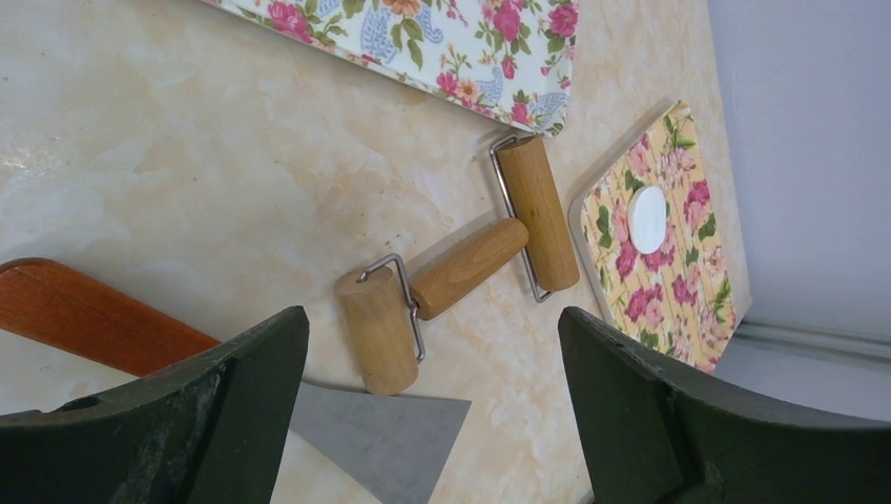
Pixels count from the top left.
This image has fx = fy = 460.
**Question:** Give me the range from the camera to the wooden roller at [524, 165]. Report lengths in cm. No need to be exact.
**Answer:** 29

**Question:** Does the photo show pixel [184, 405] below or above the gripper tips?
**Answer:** below

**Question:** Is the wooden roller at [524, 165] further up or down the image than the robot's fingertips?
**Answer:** up

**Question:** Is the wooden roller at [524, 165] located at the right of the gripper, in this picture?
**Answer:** yep

